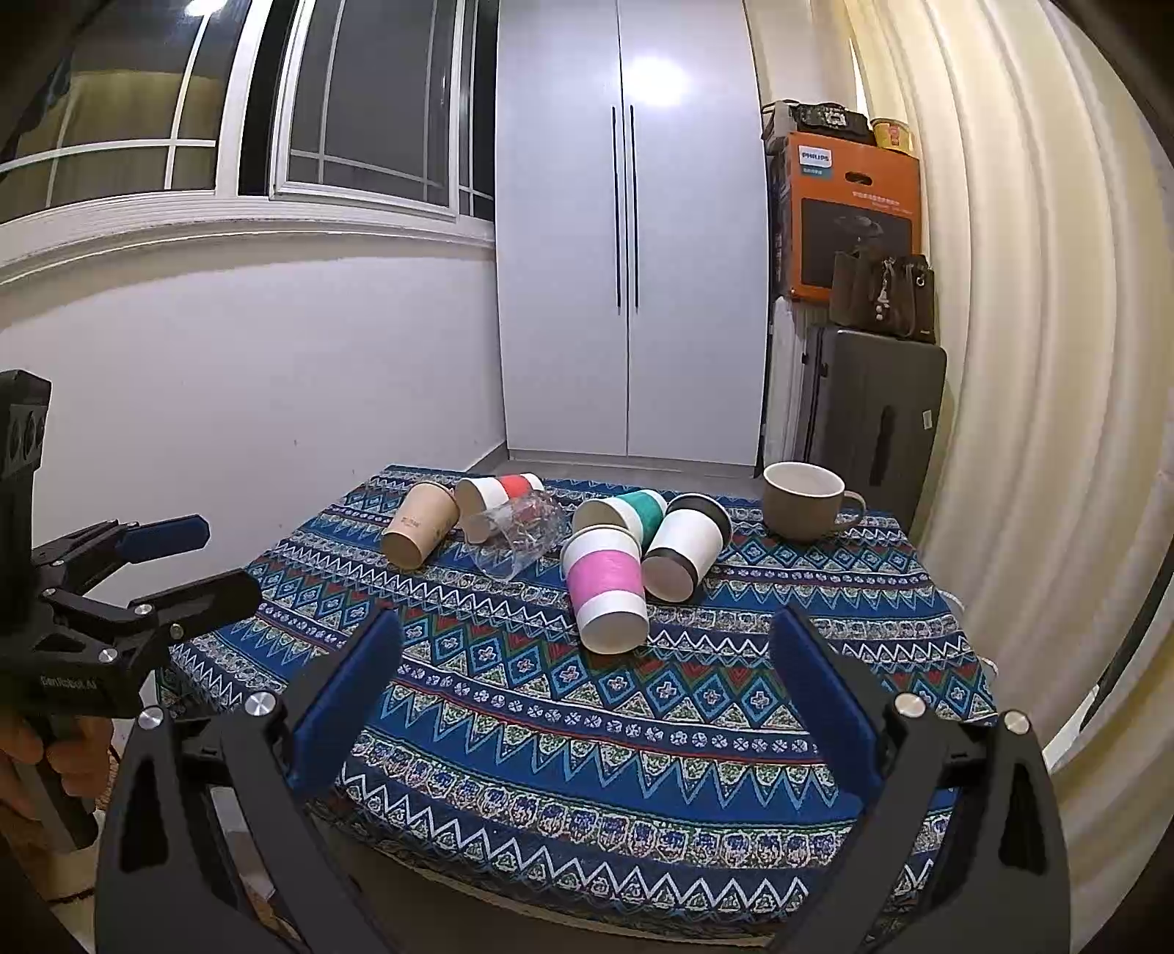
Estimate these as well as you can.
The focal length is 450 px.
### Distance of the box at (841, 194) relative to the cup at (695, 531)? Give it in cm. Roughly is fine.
That's roughly 121 cm.

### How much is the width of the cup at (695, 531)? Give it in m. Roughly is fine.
That'd be about 0.06 m.

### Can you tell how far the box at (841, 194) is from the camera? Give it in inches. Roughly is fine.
Its depth is about 36 in.

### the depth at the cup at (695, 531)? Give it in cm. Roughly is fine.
The cup at (695, 531) sits about 40 cm away.

